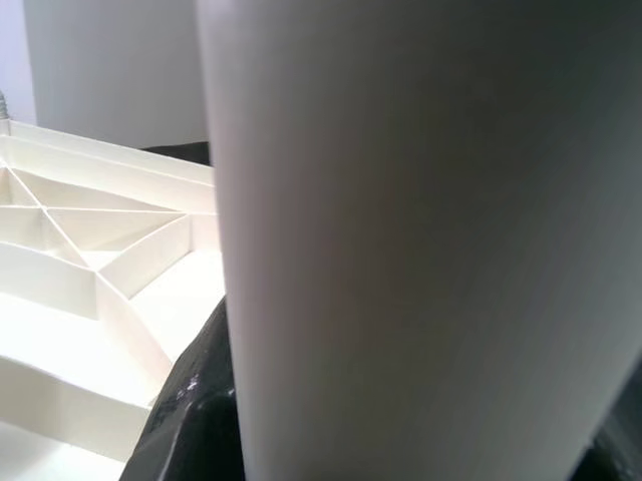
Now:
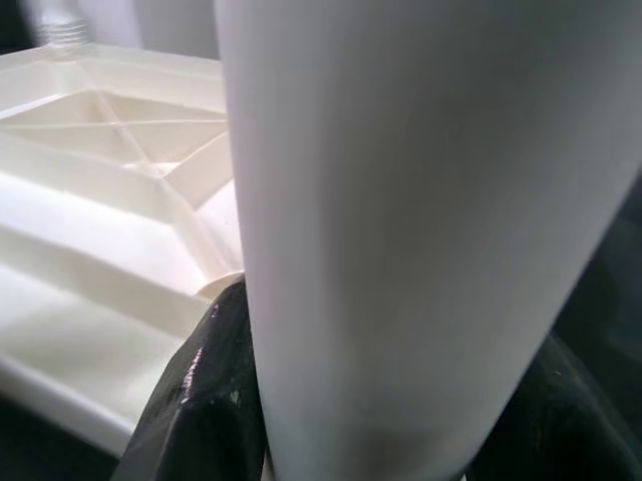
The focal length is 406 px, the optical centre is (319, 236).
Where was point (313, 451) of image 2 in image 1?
out of view
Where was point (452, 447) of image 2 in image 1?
out of view
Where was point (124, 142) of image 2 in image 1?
[52, 231]
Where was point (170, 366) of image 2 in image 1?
on the gripper
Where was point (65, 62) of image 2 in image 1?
out of view
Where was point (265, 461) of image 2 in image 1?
out of view
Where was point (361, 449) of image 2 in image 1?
out of view
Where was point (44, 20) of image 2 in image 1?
out of view
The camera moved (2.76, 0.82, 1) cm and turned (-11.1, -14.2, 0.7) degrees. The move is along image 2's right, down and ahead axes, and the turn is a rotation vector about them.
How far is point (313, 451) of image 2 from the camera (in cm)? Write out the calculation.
Same point in image 1: out of view, so can't triangulate
Depth: about 5.8 cm
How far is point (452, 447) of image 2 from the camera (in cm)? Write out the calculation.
Same point in image 1: out of view, so can't triangulate
Depth: about 5.7 cm
